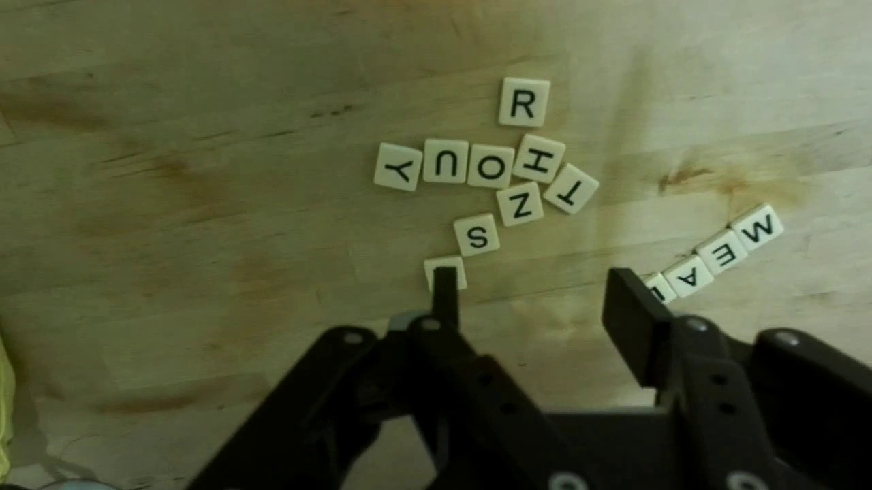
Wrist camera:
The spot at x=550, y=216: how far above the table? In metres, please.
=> 0.000
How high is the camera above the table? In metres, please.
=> 0.209
